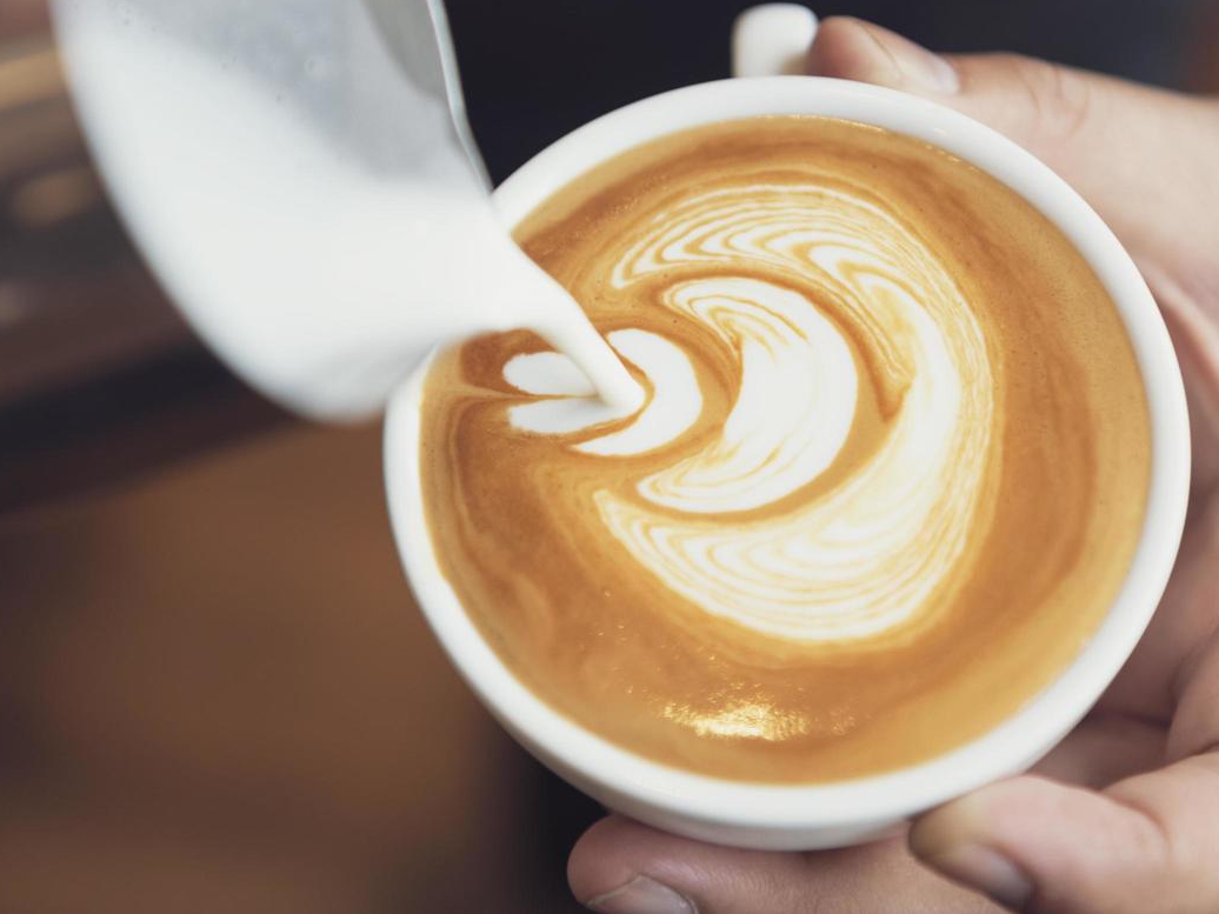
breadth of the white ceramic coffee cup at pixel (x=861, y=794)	10 centimetres.
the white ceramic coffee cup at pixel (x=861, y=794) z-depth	22 centimetres.
